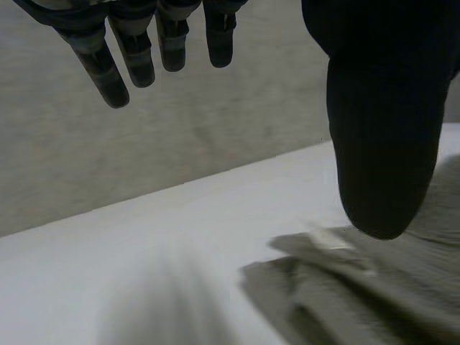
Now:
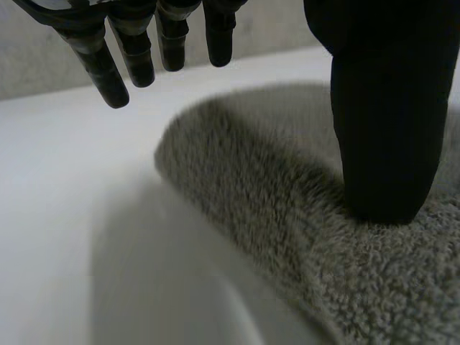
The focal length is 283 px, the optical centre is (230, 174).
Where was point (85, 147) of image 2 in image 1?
[145, 265]
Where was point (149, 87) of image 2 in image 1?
[189, 195]
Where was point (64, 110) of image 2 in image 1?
[114, 226]
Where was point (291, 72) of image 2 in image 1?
[318, 167]
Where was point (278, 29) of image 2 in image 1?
[295, 130]
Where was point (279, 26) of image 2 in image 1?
[296, 127]
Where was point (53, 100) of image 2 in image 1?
[101, 216]
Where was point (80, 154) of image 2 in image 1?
[142, 273]
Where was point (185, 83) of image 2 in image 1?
[222, 188]
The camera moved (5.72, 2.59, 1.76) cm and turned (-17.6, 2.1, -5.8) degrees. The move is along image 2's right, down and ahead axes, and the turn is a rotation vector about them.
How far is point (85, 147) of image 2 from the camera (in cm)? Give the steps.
In image 1: (145, 265)
Lens distortion: small
Without the rotation = (145, 265) rotated by (17.6, -2.1, 5.8) degrees = (133, 167)
Disparity in x = 133 − 85 = 48 px
Pixels from centre = 133 − 230 = -97 px
Depth = (focal length × move right − pixels from centre × move ahead) / disparity = (283 × 5.72 − (-97) × 1.76) / 48 = (1618.76 − (-170.72)) / 48 = 1789.48 / 48 = 37.3 cm
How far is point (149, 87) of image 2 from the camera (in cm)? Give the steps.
In image 1: (189, 195)
Lens distortion: small
Without the rotation = (189, 195) rotated by (17.6, -2.1, 5.8) degrees = (180, 102)
Disparity in x = 180 − 149 = 31 px
Pixels from centre = 180 − 230 = -50 px
Depth = (focal length × move right − pixels from centre × move ahead) / disparity = (283 × 5.72 − (-50) × 1.76) / 31 = (1618.76 − (-88)) / 31 = 1706.76 / 31 = 55.1 cm
